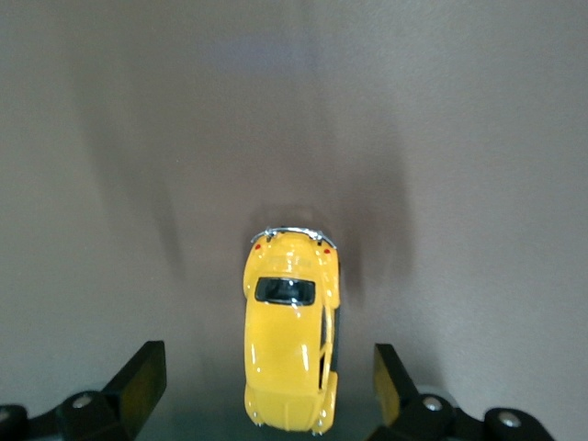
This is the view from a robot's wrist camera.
Input: lateral delta fingertips to the yellow beetle car at <291, 332>
Round it. Reply in plain English.
Output: Approximately 1 cm right.
Input: Need depth of the yellow beetle car at <291, 332> from the camera. Round it. Reply in plain English.
Output: The depth is 15 cm.
